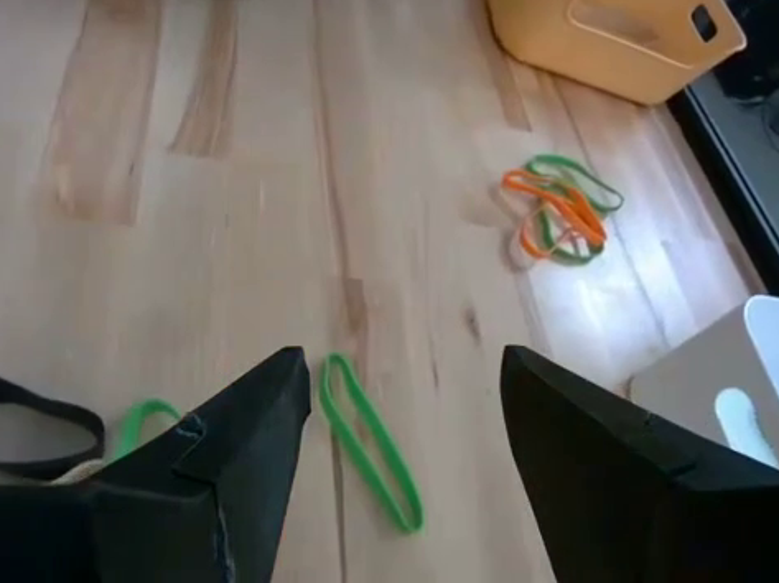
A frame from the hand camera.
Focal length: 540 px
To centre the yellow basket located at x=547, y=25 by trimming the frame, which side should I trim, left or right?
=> left
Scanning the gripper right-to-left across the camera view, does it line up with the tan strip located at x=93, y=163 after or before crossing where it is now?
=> after
